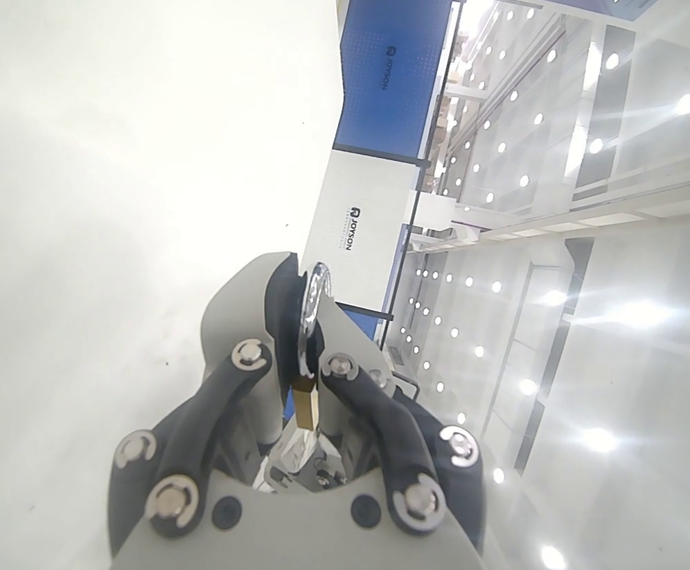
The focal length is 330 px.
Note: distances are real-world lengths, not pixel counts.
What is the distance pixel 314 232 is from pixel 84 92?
304.3cm

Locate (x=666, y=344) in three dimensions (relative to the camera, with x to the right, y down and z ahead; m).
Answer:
(2.658, 0.495, 2.841)

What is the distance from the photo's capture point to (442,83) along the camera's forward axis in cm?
295.7

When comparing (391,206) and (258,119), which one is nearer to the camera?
(258,119)

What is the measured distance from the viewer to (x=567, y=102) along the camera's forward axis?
4202 mm

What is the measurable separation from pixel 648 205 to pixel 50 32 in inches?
167.07

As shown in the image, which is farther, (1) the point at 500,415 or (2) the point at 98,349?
(1) the point at 500,415

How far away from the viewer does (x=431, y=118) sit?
295.6 centimetres

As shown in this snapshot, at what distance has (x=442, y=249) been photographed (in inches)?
272.07

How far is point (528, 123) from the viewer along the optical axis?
4.948 meters

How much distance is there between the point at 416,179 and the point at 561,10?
1792 mm

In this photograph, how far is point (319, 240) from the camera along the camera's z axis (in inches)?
122.16

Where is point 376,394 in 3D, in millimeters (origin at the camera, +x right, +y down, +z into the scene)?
(8, 27, 83)

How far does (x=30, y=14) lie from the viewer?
0.243ft

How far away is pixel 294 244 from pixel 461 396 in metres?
6.174

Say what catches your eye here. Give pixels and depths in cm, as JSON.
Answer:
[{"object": "padlock", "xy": [307, 403], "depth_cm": 11.6}]

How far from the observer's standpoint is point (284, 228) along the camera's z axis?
17.60 inches

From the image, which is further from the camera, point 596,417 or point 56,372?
point 596,417
